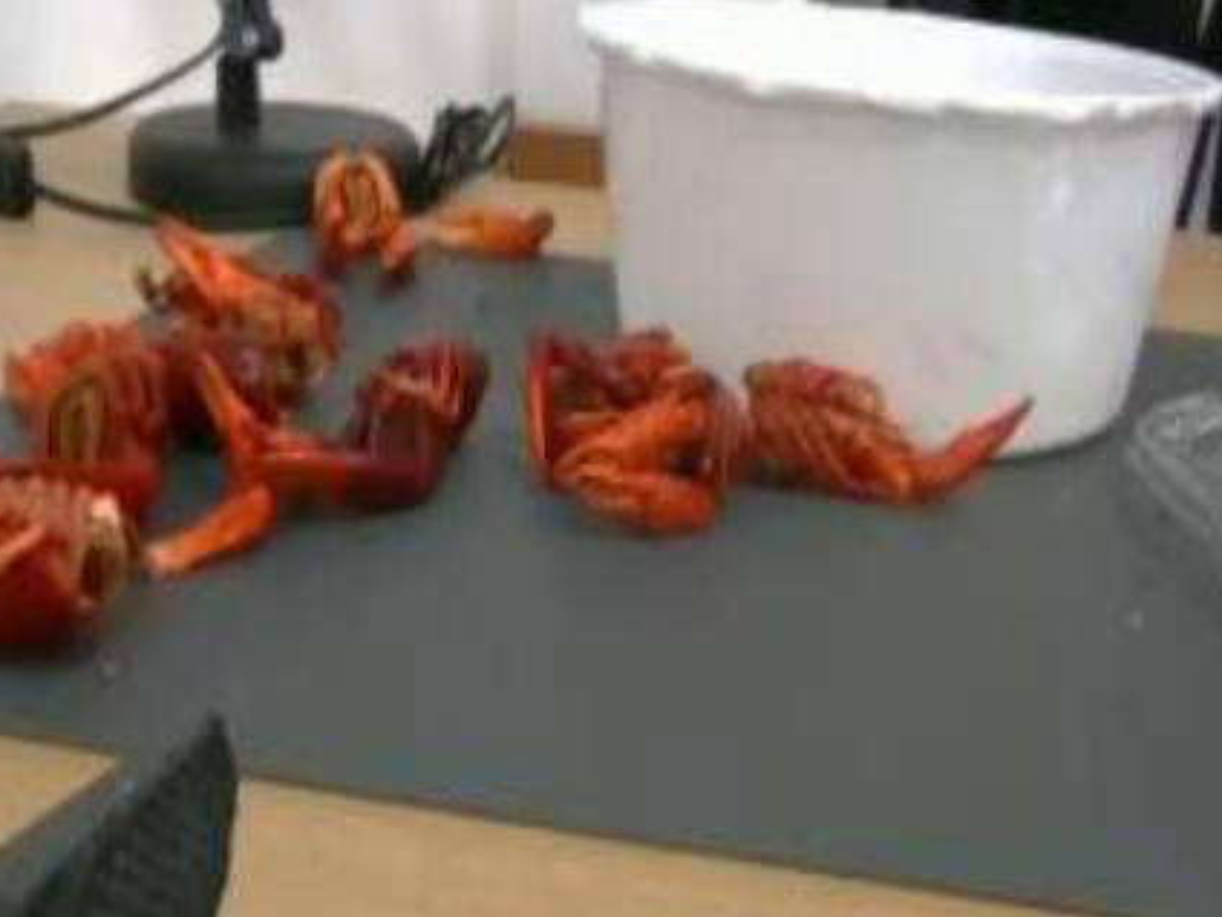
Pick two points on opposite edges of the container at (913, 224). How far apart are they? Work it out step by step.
True size ~ 18.1 cm
Edges: (609, 174), (1160, 266)
Apparent size = sqrt((1160 - 609)**2 + (266 - 174)**2) = 559 px
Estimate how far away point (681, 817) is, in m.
0.279
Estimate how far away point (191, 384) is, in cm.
40.3
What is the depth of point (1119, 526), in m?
0.425
